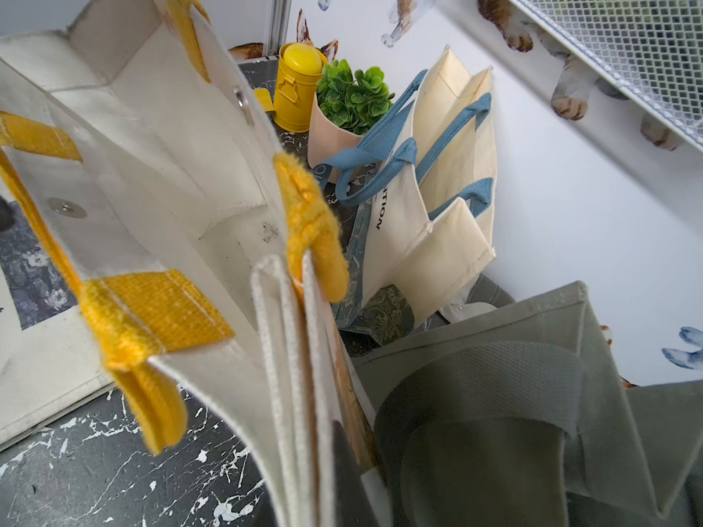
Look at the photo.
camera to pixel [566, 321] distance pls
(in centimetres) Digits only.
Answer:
18.2
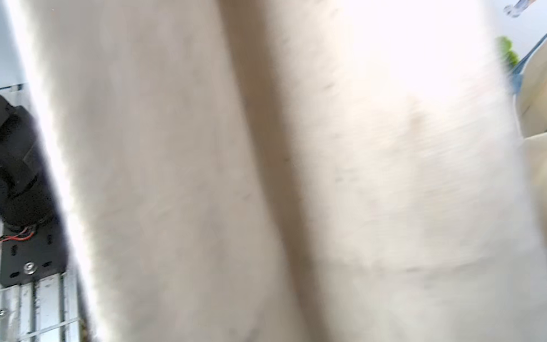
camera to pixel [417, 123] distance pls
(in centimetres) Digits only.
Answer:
8.7
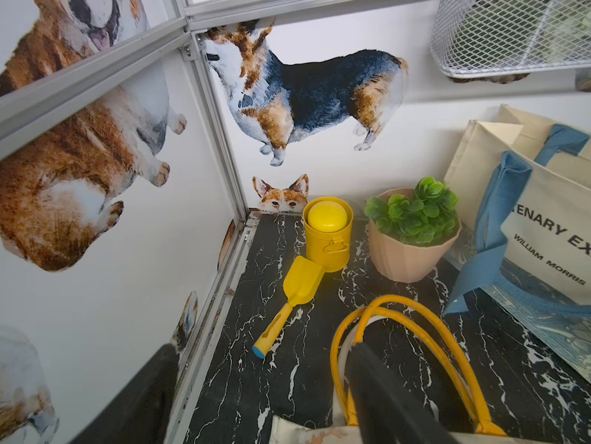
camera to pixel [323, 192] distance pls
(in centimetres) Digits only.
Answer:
60.4
